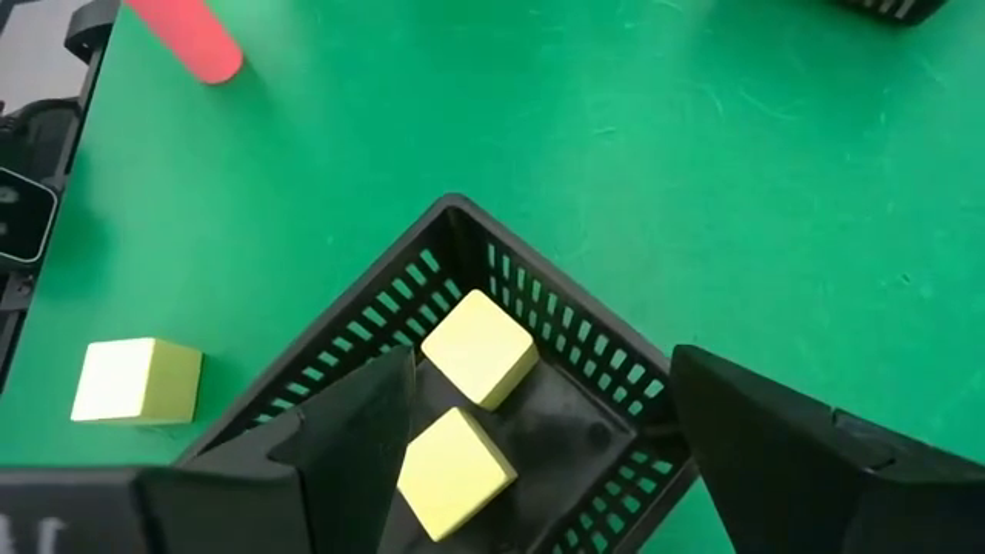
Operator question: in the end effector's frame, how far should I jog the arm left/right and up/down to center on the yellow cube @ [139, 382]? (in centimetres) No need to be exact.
Left: 15 centimetres, down: 5 centimetres.

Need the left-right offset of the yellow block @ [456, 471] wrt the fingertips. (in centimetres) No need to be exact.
Left: 2 centimetres.

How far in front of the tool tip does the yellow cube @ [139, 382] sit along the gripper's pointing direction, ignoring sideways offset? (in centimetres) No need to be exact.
Approximately 7 centimetres.

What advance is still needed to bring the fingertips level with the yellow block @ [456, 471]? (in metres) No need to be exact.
Approximately 0.03 metres.

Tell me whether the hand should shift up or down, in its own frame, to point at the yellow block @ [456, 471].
Down.

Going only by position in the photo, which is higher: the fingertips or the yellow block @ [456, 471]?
The fingertips.

